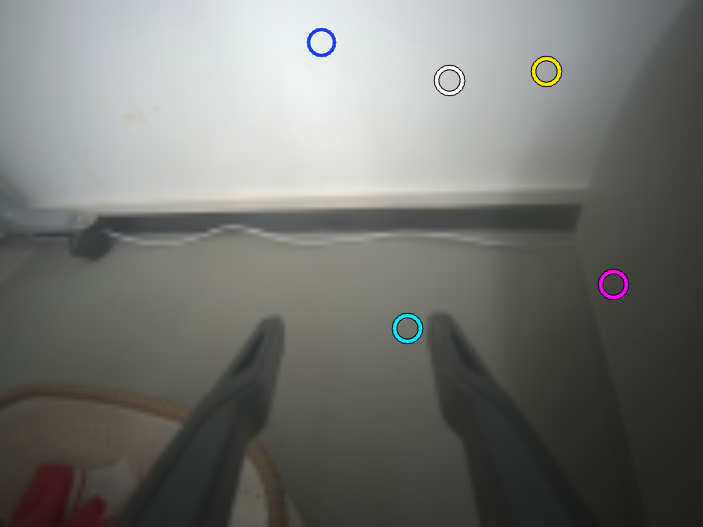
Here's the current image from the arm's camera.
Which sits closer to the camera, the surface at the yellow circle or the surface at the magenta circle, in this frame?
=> surface at the magenta circle
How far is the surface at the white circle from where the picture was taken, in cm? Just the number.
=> 38.4
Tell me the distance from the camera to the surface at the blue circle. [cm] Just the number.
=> 37.7
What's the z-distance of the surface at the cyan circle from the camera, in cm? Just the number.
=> 42.0
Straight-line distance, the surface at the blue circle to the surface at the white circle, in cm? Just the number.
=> 14.2
